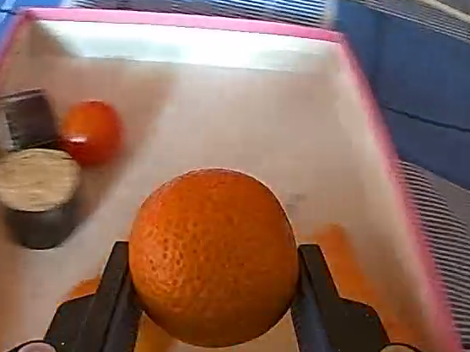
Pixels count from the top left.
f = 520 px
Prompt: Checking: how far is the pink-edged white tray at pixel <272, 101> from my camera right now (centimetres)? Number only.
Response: 28.5

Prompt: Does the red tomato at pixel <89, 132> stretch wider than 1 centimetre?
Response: Yes

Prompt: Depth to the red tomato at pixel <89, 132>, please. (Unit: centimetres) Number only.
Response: 22.4

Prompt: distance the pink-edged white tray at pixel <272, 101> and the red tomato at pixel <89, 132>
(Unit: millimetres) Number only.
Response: 107

